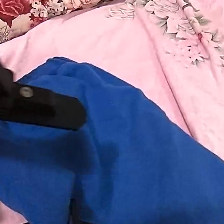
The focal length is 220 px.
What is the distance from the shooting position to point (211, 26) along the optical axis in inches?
13.19

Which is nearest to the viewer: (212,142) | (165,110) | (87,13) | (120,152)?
(120,152)

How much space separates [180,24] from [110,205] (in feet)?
1.047

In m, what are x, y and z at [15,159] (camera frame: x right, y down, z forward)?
(-0.056, 0.027, 0.121)

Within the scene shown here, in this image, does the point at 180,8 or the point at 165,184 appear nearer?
the point at 165,184

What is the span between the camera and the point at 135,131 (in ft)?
0.528

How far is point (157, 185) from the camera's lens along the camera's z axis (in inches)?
5.53

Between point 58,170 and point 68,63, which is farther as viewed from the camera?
point 68,63

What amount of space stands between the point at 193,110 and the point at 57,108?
15.9 cm

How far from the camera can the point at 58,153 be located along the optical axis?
134 millimetres

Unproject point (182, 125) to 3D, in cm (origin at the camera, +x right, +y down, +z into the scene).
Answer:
(6.9, 1.1, 21.0)

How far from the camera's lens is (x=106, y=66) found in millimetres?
272

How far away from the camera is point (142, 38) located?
0.314 meters

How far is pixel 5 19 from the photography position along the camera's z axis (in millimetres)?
301

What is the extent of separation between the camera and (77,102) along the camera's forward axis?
120 mm

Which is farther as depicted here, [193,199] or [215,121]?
[215,121]

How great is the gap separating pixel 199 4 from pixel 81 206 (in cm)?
43.0

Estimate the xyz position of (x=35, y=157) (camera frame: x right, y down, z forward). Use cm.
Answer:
(-4.5, 2.7, 12.6)

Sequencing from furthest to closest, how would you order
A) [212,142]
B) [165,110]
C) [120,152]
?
[165,110]
[212,142]
[120,152]

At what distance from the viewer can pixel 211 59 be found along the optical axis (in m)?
0.281

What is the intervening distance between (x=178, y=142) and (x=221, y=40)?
0.791 feet

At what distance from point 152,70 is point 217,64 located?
9.6 centimetres

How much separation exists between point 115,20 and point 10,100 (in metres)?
0.309
